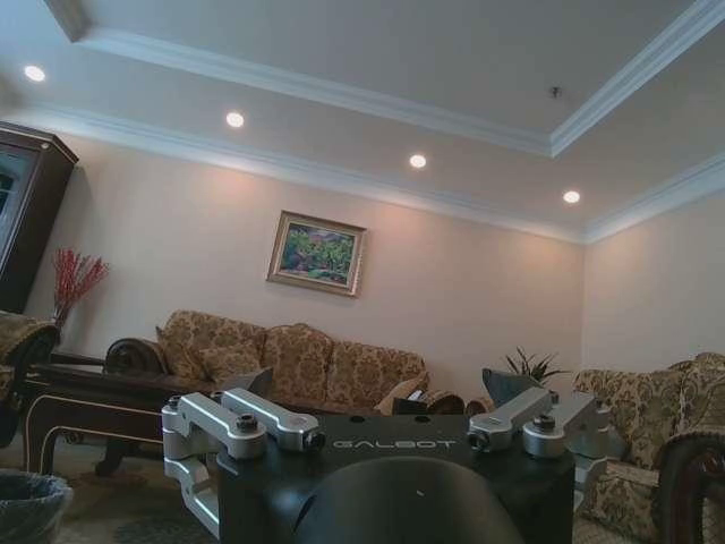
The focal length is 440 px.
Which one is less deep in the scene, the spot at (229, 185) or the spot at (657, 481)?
spot at (657, 481)
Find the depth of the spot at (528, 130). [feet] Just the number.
11.2
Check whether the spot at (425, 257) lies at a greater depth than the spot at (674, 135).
Yep.
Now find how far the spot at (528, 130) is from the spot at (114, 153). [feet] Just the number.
11.7
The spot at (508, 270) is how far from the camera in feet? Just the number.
14.2
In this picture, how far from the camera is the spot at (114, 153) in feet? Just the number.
13.1
